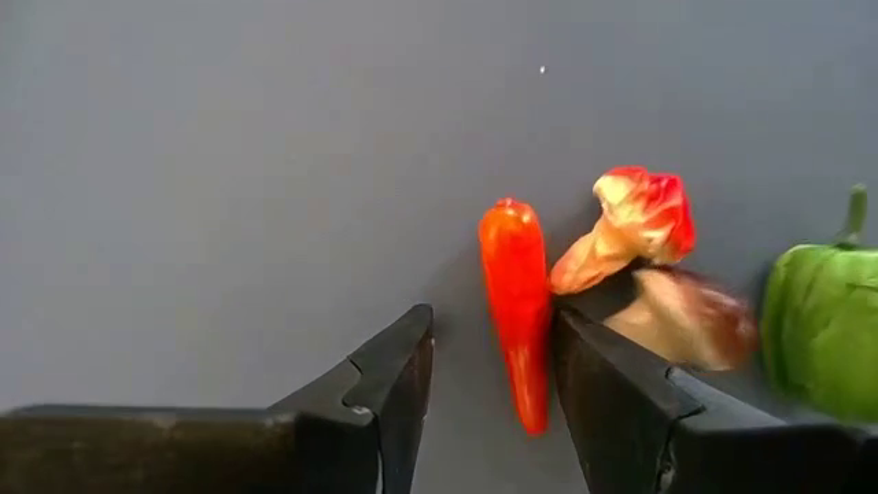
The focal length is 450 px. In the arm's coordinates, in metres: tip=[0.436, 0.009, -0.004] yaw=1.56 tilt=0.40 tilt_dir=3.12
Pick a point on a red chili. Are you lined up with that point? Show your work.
Red chili: pixel (516, 330)
Where the gripper would land: (484, 328)
Gap right in the image: about 0.006 m
Gap up in the image: about 0.001 m
Image right, in the arm's axes = (cos(yaw), sin(yaw)) = (cos(1.56), sin(1.56)) = (0.011, 1.000)
Image up, in the arm's axes = (-sin(yaw), cos(yaw)) = (-1.000, 0.011)
Move = gap right * image right + gap up * image up = 0.006 * (0.011, 1.000) + 0.001 * (-1.000, 0.011) = (-0.001, 0.006) m
New position = tip + move = (0.436, 0.009) + (-0.001, 0.006) = (0.435, 0.015) m
Distance to move = sqrt((-0.001)^2 + 0.006^2) = 0.006 m
Lined up (within 0.02 m)? 0.006 < 0.02, so yes
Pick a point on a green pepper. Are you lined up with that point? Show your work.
Green pepper: pixel (823, 323)
Where the gripper would land: (484, 328)
Gap right in the image: about 0.069 m
Gap up in the image: about 0.003 m
Image right, in the arm's axes = (cos(yaw), sin(yaw)) = (cos(1.56), sin(1.56)) = (0.011, 1.000)
Image up, in the arm's axes = (-sin(yaw), cos(yaw)) = (-1.000, 0.011)
Move = gap right * image right + gap up * image up = 0.069 * (0.011, 1.000) + 0.003 * (-1.000, 0.011) = (-0.002, 0.069) m
New position = tip + move = (0.436, 0.009) + (-0.002, 0.069) = (0.434, 0.078) m
Distance to move = sqrt((-0.002)^2 + 0.069^2) = 0.069 m
Lined up (within 0.02 m)? 0.069 >= 0.02, so no
